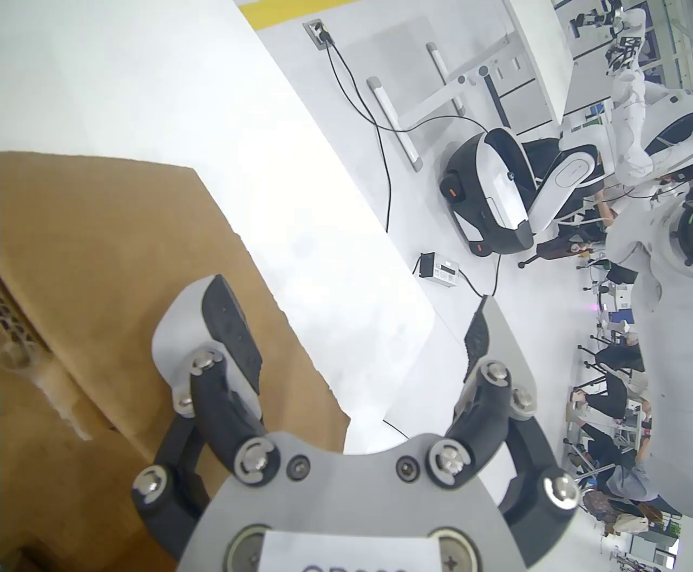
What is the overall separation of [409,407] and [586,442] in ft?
11.933

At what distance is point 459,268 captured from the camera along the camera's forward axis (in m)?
1.629

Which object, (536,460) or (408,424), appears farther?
(408,424)

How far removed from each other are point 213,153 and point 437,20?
7.670ft

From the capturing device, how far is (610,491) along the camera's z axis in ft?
8.625

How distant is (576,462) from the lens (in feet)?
10.117

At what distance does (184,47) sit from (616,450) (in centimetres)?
471.9

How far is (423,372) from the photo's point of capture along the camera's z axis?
1.408 m

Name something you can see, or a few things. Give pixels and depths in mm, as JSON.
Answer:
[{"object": "black-and-white wheeled machine", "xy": [492, 199], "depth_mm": 1338}]

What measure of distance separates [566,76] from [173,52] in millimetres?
1579

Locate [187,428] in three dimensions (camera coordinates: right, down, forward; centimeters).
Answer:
(-5.0, 4.3, 7.5)

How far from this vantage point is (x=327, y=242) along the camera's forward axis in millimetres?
310

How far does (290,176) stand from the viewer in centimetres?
28.1

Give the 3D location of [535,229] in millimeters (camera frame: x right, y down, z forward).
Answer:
(1075, -339, 1501)

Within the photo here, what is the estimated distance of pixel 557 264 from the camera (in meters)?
2.945

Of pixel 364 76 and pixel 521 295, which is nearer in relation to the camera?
pixel 364 76

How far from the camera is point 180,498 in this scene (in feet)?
0.202

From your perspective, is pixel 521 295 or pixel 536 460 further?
pixel 521 295
